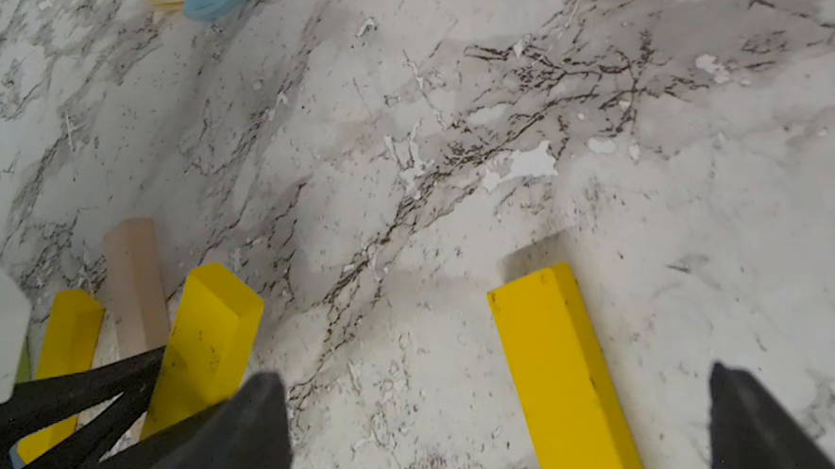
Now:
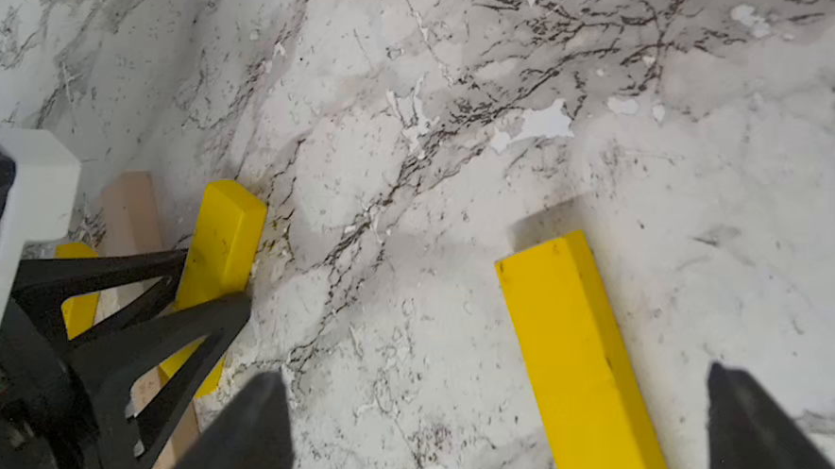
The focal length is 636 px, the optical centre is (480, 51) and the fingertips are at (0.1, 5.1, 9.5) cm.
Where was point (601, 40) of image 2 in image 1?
[581, 86]
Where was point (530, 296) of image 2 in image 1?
[520, 325]
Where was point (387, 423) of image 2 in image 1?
[384, 455]
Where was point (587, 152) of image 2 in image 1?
[571, 189]
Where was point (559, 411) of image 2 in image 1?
[549, 433]
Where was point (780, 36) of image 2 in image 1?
[738, 82]
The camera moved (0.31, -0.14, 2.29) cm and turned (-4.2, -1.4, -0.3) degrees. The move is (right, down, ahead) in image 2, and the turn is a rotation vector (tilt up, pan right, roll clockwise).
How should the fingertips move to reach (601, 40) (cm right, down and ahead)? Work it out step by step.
In image 1: (581, 86)
Lens distortion: small
With the camera's turn undone = (581, 86) rotated by (4.2, 1.4, 0.3) degrees = (597, 40)
Disparity in x = 597 - 601 = -4 px, too small to triangulate
Depth by eye: about 21.8 cm
Right of the camera = (x - centre x) * depth / focal length = (601 - 480) * 21.8 / 636 = 4.1 cm
Down from the camera = (y - centre y) * depth / focal length = (40 - 51) * 21.8 / 636 = -0.4 cm
From the fingertips = (right, down, depth) - fingertips = (4.1, -0.4, 21.8) - (0.1, 5.1, 9.5) = (4.0, -5.5, 12.3) cm
Between the fingers? no
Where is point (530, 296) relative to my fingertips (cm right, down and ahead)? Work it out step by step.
In image 1: (520, 325)
Lens distortion: small, but non-square pixels can throw off triangulation
Depth by eye: about 20.8 cm
Right of the camera: about 1.6 cm
Down from the camera: about 7.5 cm
From the fingertips = (right, down, depth) - fingertips = (1.6, 7.5, 20.8) - (0.1, 5.1, 9.5) = (1.5, 2.4, 11.3) cm
Between the fingers? no
